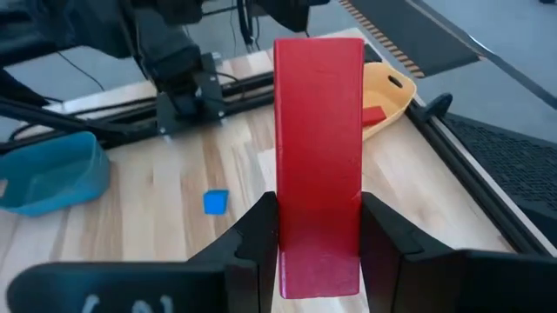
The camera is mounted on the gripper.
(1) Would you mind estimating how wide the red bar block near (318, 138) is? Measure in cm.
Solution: around 2.9cm
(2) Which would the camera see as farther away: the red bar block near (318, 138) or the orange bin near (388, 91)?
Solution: the orange bin
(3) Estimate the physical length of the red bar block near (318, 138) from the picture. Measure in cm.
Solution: around 9.1cm
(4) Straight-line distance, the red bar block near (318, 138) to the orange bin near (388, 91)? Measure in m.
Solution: around 0.460m
